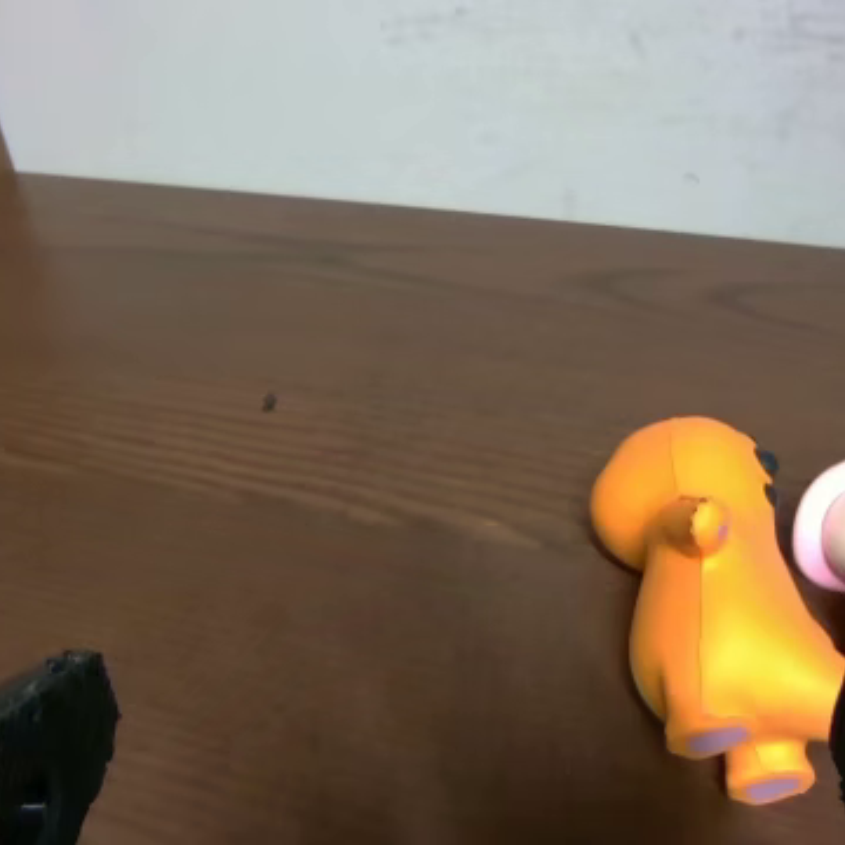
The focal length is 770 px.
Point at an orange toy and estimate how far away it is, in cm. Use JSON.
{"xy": [740, 667], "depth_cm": 22.3}
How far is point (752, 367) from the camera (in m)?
0.44
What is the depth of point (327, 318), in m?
0.48
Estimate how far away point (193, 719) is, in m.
0.26
